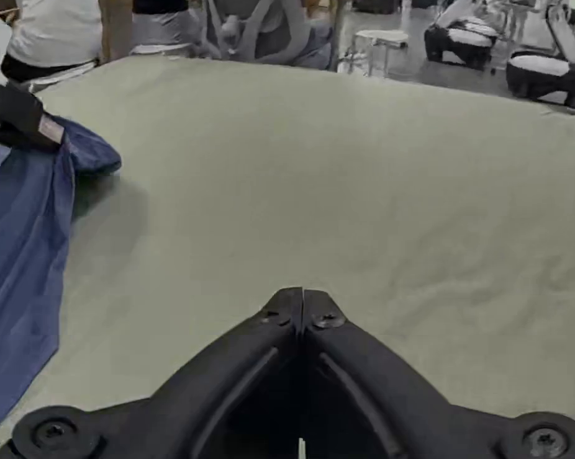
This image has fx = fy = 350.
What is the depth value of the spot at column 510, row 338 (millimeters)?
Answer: 281 millimeters
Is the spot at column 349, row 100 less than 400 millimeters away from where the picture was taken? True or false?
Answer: false
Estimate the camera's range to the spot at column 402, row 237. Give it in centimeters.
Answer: 39.9 centimeters
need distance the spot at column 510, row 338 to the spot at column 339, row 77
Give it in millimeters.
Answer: 833 millimeters
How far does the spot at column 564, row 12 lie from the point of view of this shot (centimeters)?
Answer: 175.8 centimeters
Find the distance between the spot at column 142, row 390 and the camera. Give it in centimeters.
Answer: 25.6 centimeters
